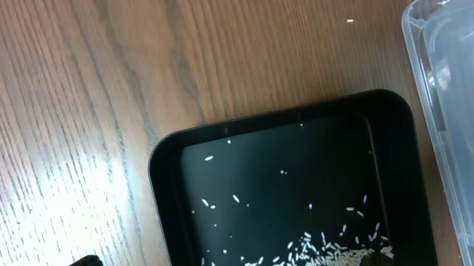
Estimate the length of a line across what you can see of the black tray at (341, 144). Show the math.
True size ~ 19.1 cm
Opposite edges: (163, 231), (423, 184)
Size in pixels = sqrt((423 - 163)**2 + (231 - 184)**2) = 264 px
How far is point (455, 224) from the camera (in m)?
0.258
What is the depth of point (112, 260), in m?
0.233
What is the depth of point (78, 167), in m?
0.227
